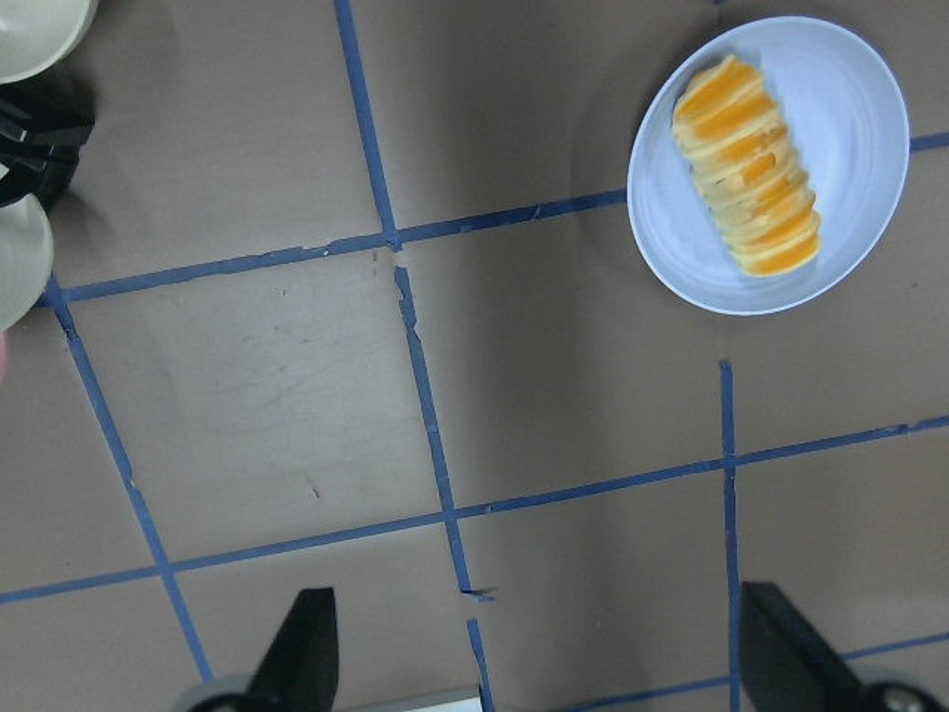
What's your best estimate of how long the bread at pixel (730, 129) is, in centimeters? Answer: Approximately 14.8 cm.
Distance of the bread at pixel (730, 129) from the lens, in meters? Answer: Approximately 0.439 m.
